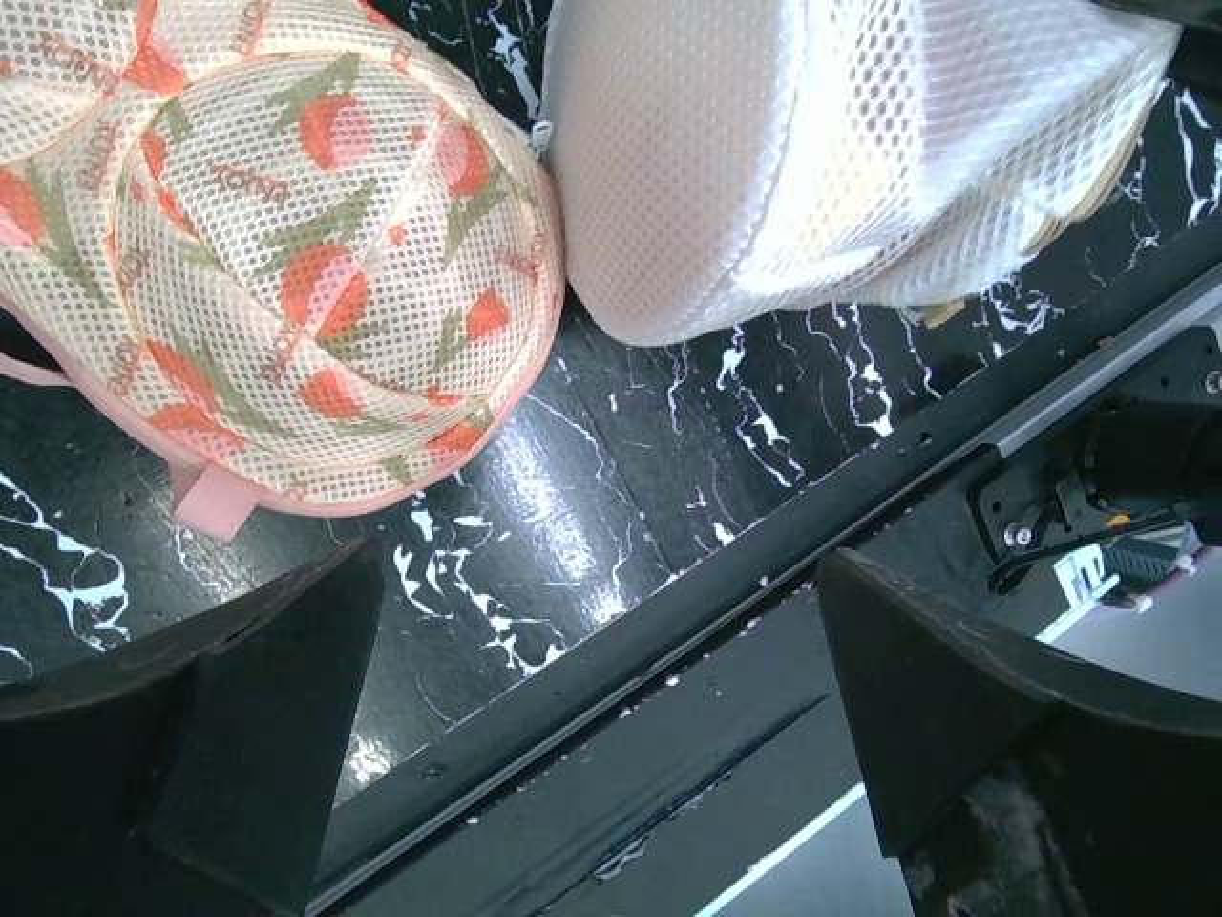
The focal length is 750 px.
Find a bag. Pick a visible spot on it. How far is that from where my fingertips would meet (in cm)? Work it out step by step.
Where the fingertips would meet: pixel (604, 562), depth: about 14.9 cm
Bag: pixel (760, 153), depth: about 20.9 cm
Forward = object depth - fingertip depth = 20.9 - 14.9 = 6.0 cm
Right of the fingertips: about 4.3 cm
Down from the fingertips: about -10.7 cm
Straight-line distance = sqrt(forward^2 + right^2 + down^2) = sqrt(6.0^2 + 4.3^2 + (-10.7)^2) = 13.0 cm
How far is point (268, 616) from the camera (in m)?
0.101
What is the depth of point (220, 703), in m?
0.087
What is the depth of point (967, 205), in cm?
23.4
